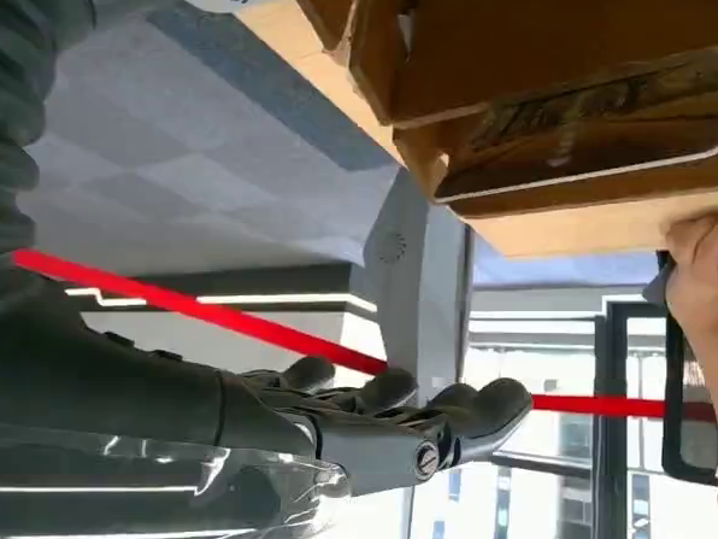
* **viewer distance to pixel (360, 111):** 0.37 m
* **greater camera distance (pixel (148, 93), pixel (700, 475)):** pixel (148, 93)
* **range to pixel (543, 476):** 3.32 m
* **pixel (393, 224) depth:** 1.40 m
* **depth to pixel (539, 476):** 3.34 m
